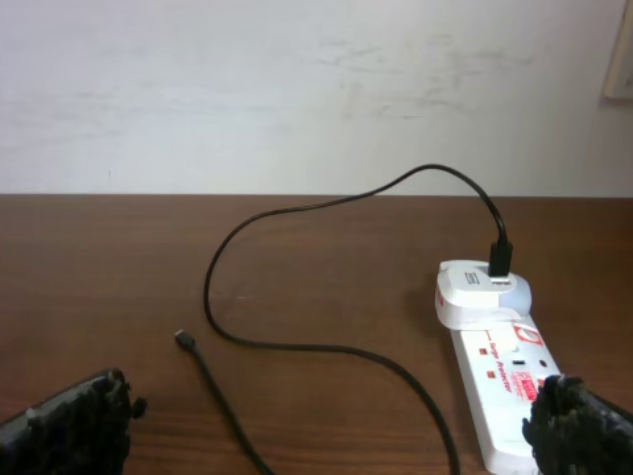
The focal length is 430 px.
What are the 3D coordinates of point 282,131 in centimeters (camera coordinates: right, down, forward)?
(-4.5, -14.5, 58.7)

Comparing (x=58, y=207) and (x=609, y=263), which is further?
(x=58, y=207)

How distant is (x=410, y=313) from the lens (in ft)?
1.26

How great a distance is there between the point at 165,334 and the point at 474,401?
0.26 metres

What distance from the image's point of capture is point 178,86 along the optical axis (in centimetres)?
57.1

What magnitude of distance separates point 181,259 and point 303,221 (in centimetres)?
15.9

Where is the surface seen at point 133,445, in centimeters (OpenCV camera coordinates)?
(-11.8, 13.4, 28.1)

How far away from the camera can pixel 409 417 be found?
0.946 ft

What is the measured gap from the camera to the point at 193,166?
0.62 metres

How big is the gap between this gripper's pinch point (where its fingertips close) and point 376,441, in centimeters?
20.6

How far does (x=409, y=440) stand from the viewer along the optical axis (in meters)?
0.27

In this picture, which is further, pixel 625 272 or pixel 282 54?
pixel 282 54

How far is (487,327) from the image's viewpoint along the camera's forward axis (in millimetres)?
317

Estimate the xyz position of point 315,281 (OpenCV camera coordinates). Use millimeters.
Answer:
(0, 45, 436)

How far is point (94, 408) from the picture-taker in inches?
3.27

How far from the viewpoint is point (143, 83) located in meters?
0.57

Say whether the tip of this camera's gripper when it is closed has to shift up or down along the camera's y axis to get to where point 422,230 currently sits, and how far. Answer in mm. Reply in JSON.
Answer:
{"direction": "up", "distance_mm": 44}

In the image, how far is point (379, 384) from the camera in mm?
314

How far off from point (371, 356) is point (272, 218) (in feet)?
0.91

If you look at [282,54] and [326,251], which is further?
[282,54]

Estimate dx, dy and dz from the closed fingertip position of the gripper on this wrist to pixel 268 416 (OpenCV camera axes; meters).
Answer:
(-0.037, 0.088, 0.200)

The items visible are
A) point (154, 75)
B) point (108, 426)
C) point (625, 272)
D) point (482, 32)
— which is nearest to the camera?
point (108, 426)

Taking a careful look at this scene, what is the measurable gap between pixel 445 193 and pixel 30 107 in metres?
0.59

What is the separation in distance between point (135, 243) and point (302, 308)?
24.6 centimetres

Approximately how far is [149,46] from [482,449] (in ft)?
1.86

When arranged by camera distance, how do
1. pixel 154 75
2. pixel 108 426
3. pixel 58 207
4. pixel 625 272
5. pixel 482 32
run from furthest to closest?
pixel 58 207
pixel 154 75
pixel 482 32
pixel 625 272
pixel 108 426

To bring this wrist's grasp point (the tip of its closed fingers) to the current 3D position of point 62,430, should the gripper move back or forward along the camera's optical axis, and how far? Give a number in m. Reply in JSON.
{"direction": "back", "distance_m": 0.021}
